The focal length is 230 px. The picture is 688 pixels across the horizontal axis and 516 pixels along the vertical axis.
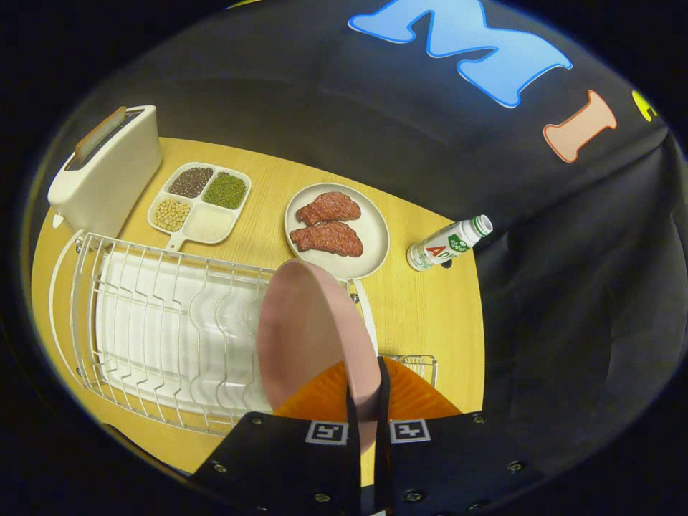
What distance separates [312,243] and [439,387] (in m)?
0.415

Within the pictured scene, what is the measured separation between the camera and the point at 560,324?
49.5 centimetres

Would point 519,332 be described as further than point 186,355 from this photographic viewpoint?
Yes

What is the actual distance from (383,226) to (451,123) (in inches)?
11.45

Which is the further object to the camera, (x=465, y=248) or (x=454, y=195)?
(x=454, y=195)

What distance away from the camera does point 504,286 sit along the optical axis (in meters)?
0.748

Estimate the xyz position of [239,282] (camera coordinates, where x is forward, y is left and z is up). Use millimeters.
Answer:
(323, 156, -40)

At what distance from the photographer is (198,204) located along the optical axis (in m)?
0.331

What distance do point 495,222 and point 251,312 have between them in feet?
2.597

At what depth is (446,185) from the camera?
54.7cm

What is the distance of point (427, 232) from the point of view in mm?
576

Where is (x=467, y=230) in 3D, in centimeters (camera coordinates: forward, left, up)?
(36.0, -21.0, 5.7)

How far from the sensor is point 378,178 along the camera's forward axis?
546mm

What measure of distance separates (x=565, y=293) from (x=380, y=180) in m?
0.735

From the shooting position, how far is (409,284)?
0.473 metres

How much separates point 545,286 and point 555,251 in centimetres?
14.9

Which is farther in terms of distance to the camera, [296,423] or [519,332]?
[519,332]

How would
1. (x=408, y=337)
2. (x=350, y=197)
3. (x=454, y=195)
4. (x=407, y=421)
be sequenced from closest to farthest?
(x=407, y=421)
(x=408, y=337)
(x=350, y=197)
(x=454, y=195)

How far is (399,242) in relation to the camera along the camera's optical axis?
0.514 m

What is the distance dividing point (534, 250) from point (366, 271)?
27.05 inches

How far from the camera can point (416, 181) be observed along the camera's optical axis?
54.3cm

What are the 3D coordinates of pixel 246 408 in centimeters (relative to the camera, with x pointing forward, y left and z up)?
(23.9, 14.4, -23.3)

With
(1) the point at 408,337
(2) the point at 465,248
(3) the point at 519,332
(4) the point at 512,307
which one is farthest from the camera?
(4) the point at 512,307
